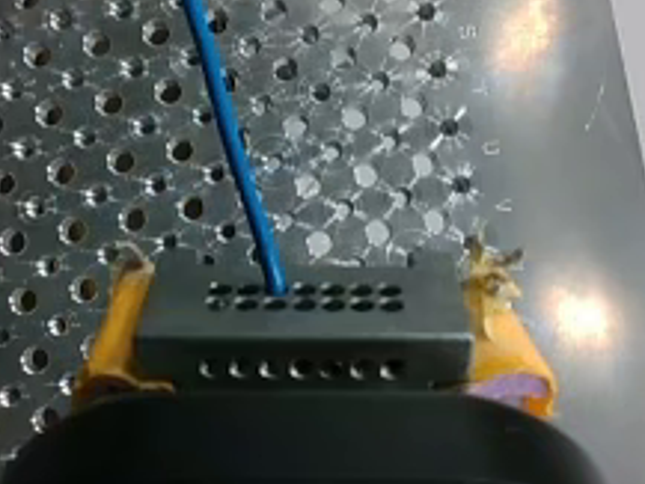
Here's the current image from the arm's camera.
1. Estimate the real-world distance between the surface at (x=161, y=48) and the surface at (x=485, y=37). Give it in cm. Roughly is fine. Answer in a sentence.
That's roughly 11 centimeters.
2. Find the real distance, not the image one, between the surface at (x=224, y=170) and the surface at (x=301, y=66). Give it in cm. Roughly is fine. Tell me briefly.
Best guess: 4 centimeters.
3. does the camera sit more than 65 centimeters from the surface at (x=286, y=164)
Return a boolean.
False
